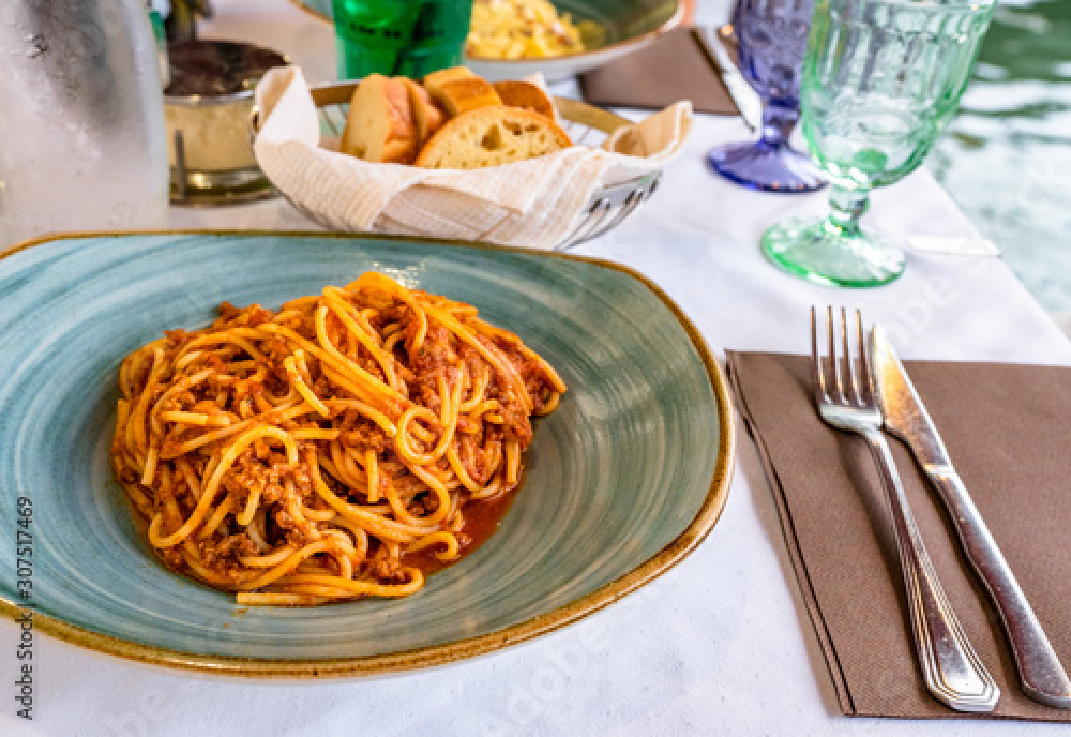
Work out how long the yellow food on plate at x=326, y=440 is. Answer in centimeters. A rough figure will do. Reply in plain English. 17 cm.
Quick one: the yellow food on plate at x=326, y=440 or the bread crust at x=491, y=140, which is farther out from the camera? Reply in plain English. The bread crust is more distant.
